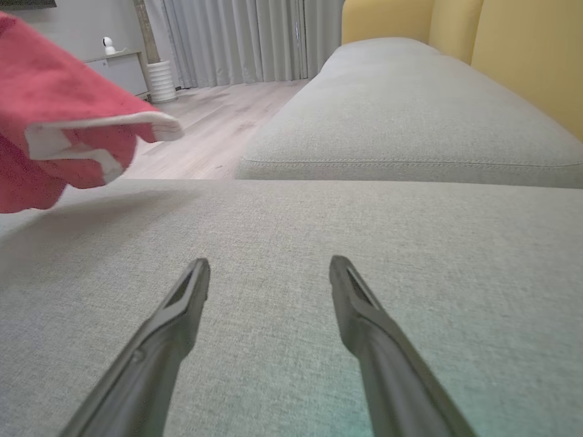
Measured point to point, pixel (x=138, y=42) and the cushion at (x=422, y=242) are 145in apart.
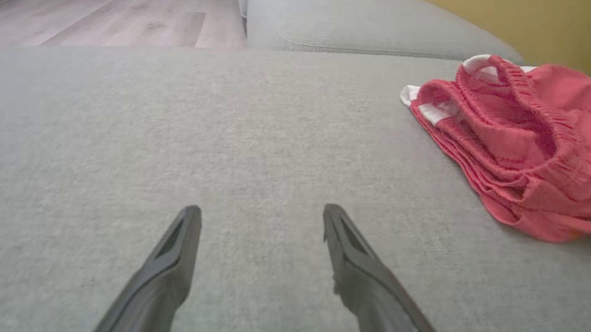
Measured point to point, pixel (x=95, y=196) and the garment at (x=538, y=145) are 10in apart.
